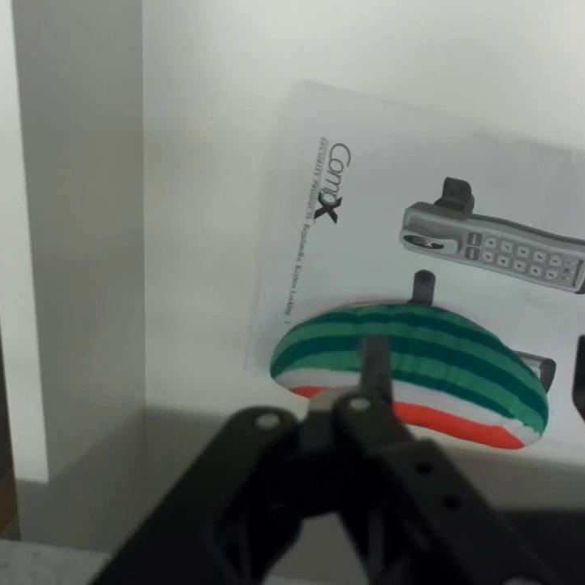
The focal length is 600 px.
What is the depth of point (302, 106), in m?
0.27
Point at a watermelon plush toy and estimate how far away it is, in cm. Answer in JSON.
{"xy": [453, 358], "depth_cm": 25.5}
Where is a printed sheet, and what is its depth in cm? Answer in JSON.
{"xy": [524, 179], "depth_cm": 26.9}
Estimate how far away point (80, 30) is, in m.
0.22
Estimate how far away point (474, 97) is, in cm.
25.9
